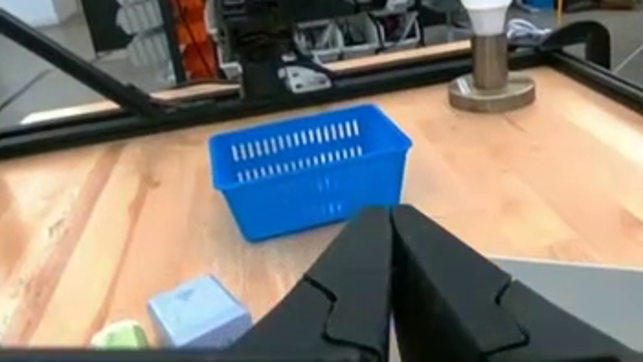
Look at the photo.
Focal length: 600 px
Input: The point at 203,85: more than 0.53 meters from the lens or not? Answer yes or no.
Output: Yes
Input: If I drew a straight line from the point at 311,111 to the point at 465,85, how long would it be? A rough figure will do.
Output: 18 centimeters
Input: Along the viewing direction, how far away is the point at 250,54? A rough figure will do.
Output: 70 centimeters
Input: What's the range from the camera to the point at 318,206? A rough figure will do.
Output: 46 centimeters
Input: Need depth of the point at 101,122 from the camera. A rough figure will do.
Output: 75 centimeters
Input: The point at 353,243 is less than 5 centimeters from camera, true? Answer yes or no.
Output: No
